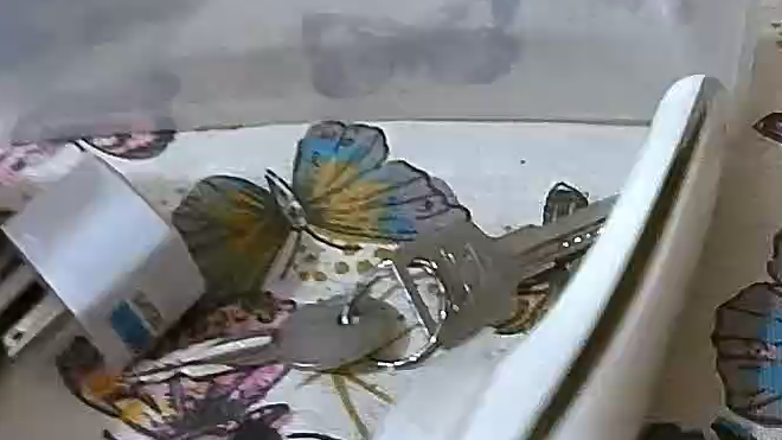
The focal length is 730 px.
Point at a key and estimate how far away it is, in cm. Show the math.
Location: (475, 269)
Endpoints: (412, 305), (596, 201)
Size in pixels = √((596 - 412)² + (305 - 201)²) = 211 px
True size ≈ 4.9 cm
Depth = focal length · true size / size in pixels = 730 · 4.9 / 211 = 17.0 cm
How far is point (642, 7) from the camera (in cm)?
15.6
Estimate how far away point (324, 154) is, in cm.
19.1
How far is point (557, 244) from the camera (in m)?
0.162
